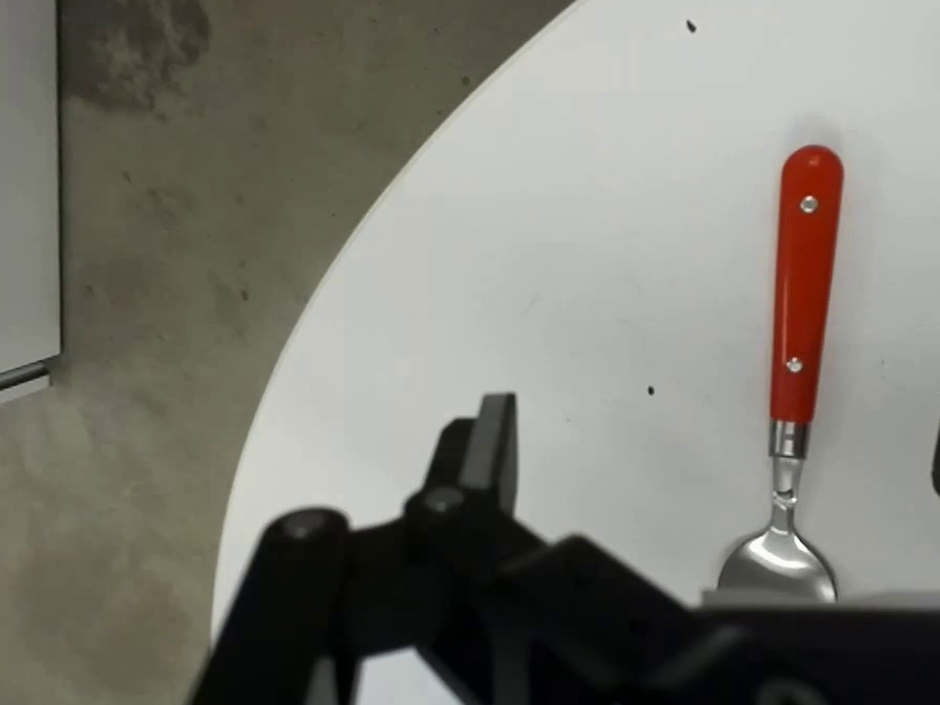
Prompt: Distance of the spoon @ (776, 563) from the lens?
Response: around 27.4 cm

Prompt: Width of the red handle @ (814, 173) please.
Response: around 1.6 cm

Prompt: Along whichever side is longest, how long is the red handle @ (814, 173)?
Response: around 8.7 cm

Prompt: Compute the depth of the red handle @ (814, 173) in camera coordinates.
Response: around 22.5 cm

